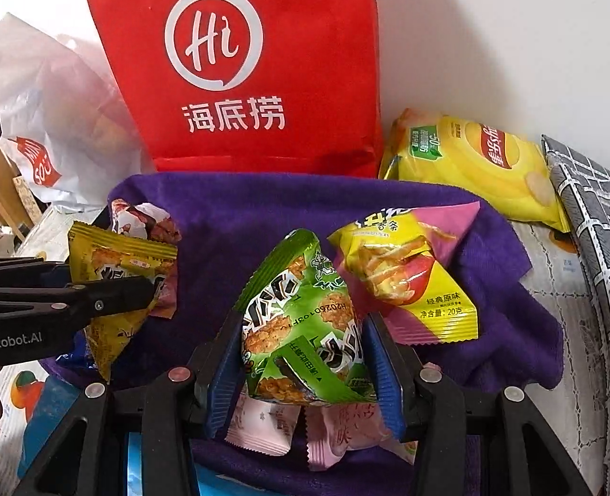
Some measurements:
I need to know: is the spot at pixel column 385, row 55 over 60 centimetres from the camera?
No.
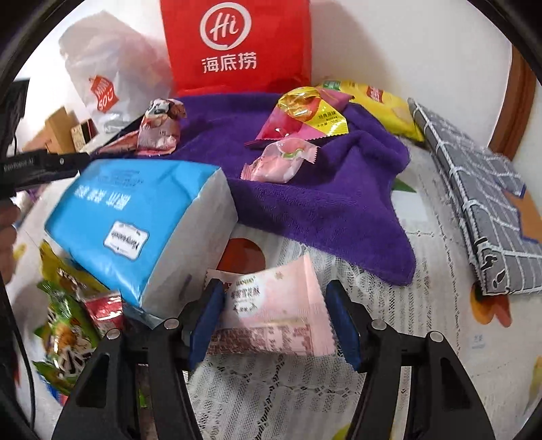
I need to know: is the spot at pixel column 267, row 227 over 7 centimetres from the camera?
Yes.
